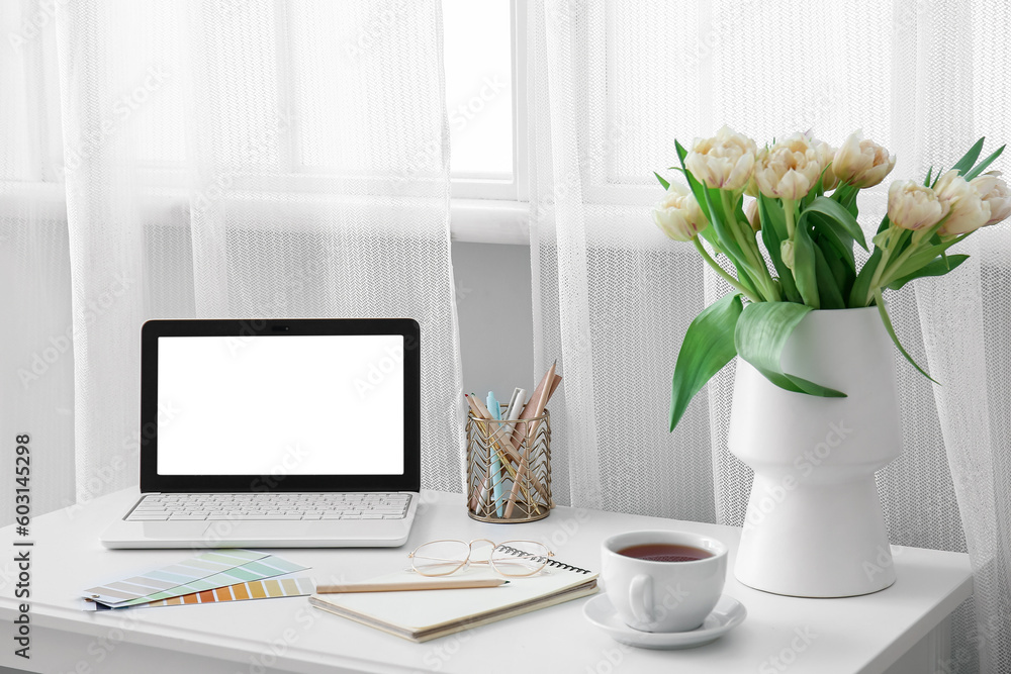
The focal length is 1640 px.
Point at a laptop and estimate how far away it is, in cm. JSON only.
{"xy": [277, 434], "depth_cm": 161.3}
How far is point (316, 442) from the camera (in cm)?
161.1
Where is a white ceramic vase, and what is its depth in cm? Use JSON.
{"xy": [818, 461], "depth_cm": 132.7}
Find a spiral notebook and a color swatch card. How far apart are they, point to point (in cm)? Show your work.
Spiral notebook: pixel (457, 602), depth: about 132.8 cm
Color swatch card: pixel (231, 593), depth: about 136.8 cm
Gap across the image: about 19.0 cm
Depth gap = 136.8 - 132.8 = 4.0 cm
Distance = sqrt(gap across the image^2 + depth gap^2) = sqrt(19.0^2 + 4.0^2) = 19.4 cm
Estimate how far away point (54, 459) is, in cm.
206.3
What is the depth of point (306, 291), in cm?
180.5
